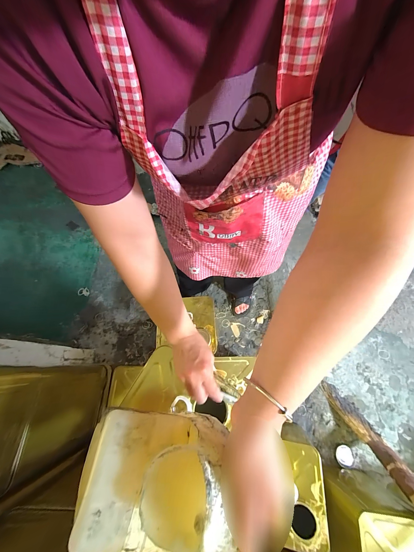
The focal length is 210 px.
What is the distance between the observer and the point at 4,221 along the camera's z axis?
1.348 metres

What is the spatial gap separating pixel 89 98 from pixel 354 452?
1386 millimetres

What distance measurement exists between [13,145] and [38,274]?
3.238 ft

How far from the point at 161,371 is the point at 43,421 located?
0.332 meters

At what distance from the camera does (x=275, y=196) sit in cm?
39.7

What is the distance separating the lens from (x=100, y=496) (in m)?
0.244

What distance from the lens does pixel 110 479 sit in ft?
0.830

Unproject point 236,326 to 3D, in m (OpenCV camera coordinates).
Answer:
(0.160, 0.275, 1.124)

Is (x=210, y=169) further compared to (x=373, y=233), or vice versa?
(x=210, y=169)

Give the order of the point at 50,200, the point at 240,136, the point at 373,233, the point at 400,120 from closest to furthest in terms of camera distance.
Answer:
the point at 400,120 < the point at 373,233 < the point at 240,136 < the point at 50,200

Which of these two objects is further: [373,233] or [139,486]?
[139,486]

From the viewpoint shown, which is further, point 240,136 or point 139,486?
point 139,486

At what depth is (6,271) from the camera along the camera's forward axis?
1235 millimetres

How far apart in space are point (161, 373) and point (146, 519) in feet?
0.879

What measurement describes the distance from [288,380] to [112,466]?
24.7 cm

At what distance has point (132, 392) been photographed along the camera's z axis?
46.6cm

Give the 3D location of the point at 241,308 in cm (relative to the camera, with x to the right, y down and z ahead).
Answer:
(18.8, 17.7, 112.3)

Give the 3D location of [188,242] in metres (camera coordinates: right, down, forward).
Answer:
(-0.054, -0.094, 0.583)

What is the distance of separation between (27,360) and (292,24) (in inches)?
39.73

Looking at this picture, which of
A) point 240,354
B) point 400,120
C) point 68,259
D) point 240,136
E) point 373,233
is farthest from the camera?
point 68,259

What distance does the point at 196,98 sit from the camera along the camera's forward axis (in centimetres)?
18.9

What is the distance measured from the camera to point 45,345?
79.6 cm

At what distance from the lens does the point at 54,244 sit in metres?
1.304
